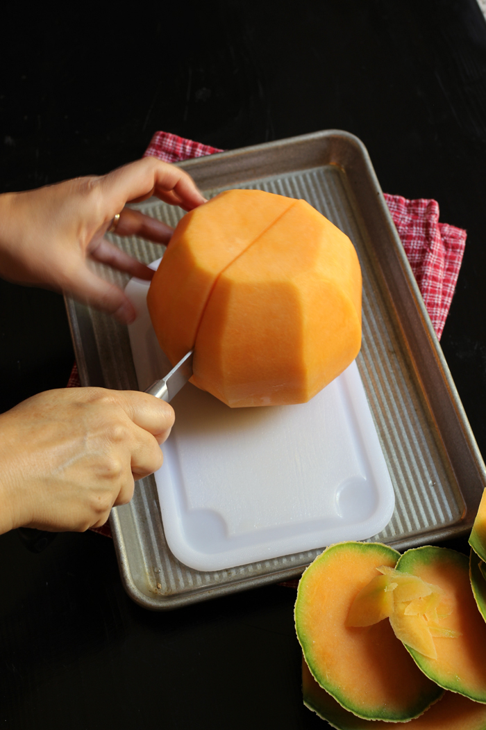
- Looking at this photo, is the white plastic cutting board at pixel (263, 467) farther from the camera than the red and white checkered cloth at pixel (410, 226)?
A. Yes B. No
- B
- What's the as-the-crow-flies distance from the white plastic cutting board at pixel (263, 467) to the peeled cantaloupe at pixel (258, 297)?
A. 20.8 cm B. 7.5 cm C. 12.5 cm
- C
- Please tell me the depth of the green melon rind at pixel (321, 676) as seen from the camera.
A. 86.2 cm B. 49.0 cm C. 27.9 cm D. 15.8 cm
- B
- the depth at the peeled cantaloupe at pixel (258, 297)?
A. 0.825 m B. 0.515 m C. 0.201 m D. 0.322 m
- B
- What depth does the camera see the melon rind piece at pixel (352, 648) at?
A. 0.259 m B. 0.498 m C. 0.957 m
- B
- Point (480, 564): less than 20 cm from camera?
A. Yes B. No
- B
